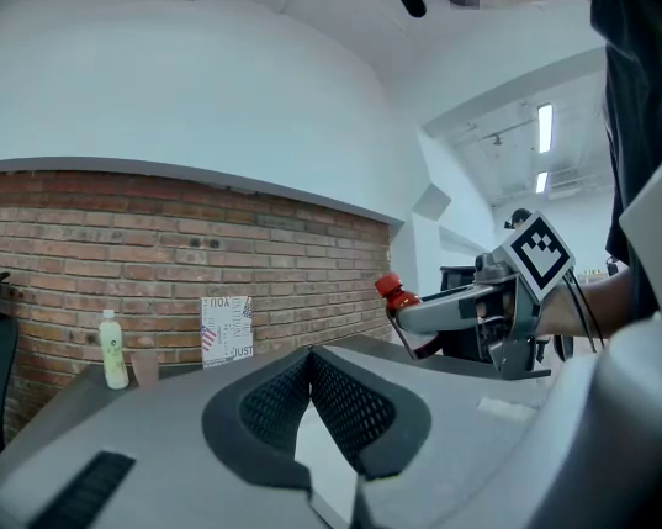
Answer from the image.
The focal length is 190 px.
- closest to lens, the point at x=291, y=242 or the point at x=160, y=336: The point at x=160, y=336
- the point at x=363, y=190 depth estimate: 95.7 centimetres
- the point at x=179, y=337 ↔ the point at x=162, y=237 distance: 36.7 centimetres
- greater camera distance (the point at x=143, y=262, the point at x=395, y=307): The point at x=143, y=262
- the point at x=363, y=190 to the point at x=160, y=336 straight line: 111.7 centimetres
